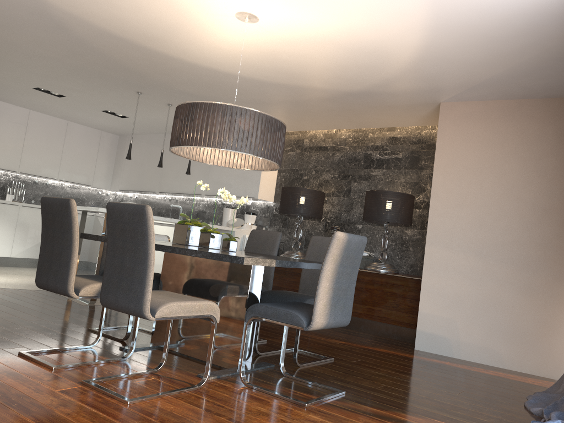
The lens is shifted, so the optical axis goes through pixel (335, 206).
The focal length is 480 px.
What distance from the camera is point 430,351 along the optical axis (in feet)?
15.3

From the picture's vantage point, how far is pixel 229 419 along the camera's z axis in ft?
7.55

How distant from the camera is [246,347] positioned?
292 centimetres

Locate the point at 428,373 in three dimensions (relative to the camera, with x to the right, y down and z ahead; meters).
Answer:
(0.72, 1.30, 3.77)

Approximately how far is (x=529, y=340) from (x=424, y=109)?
2.56 m

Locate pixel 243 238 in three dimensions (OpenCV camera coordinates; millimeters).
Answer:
(-1278, 440, 6757)

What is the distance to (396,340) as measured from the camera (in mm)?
5166

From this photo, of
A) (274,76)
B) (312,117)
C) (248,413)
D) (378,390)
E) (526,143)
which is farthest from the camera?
(312,117)

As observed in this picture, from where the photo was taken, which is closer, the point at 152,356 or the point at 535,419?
the point at 535,419

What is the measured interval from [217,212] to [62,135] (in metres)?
3.03

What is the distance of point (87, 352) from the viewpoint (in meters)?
3.17

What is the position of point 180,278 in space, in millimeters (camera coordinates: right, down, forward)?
(-1115, 522, 3499)

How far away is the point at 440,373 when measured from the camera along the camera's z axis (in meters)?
3.84

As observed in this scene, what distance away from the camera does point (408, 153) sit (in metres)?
6.17

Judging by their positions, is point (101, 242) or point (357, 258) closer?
point (357, 258)

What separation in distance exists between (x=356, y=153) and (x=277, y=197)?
1.45m

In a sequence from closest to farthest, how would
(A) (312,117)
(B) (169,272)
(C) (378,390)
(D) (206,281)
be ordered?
(C) (378,390), (D) (206,281), (B) (169,272), (A) (312,117)

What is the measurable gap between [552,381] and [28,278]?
6294mm

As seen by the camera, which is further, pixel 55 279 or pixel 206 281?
pixel 206 281

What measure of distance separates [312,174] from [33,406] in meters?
5.08

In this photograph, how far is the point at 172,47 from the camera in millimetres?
4405

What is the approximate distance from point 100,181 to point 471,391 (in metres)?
7.75

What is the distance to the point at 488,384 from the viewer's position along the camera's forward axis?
3.68 metres
